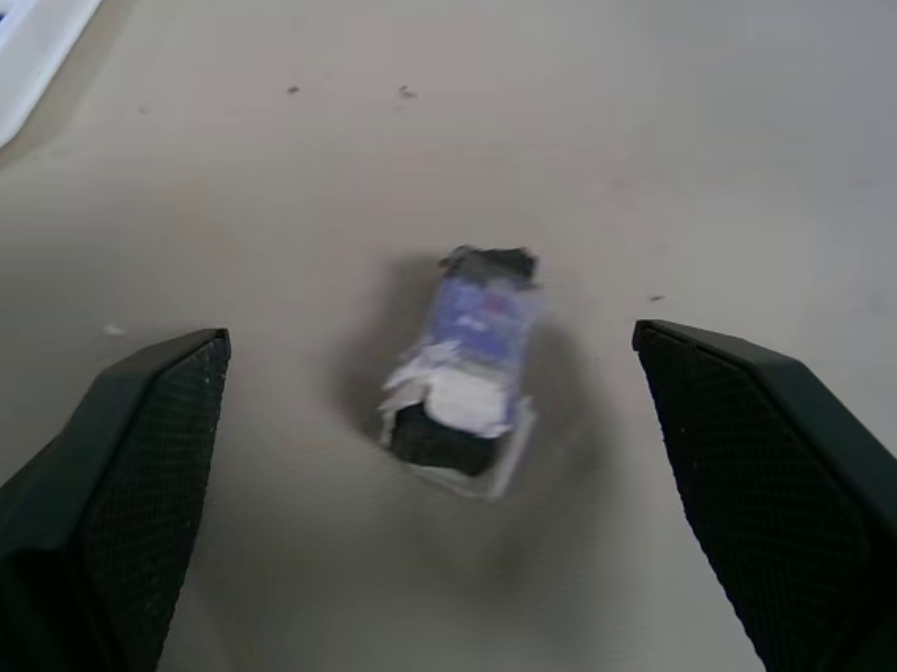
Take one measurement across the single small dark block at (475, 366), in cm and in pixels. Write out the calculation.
Real size ~ 4.1 cm
Edges: (427, 477), (526, 251)
Apparent size = sqrt((526 - 427)**2 + (477 - 251)**2) = 247 px
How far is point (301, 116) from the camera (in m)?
0.14
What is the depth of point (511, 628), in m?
0.09
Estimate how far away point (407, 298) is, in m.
0.12
